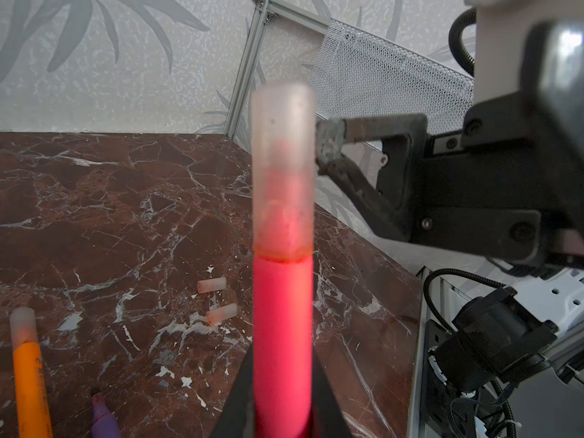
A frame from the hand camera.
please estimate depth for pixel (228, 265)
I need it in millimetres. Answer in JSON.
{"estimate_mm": 375}

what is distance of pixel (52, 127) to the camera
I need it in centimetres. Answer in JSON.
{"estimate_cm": 46.2}

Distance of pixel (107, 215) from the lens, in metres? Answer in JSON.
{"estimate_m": 0.347}

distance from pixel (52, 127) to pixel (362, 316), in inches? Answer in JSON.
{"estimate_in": 26.4}

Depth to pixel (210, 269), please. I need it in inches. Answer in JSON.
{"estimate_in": 13.9}

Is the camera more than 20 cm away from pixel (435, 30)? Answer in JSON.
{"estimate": true}

